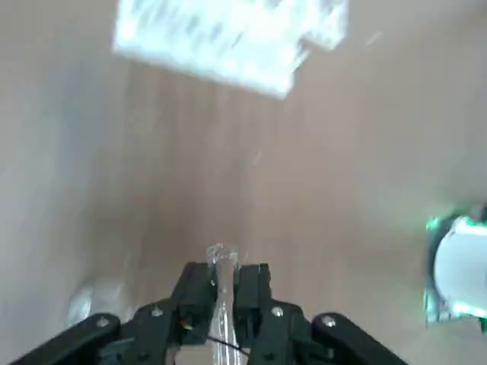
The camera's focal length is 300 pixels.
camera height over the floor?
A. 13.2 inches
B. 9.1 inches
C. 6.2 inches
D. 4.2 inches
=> A
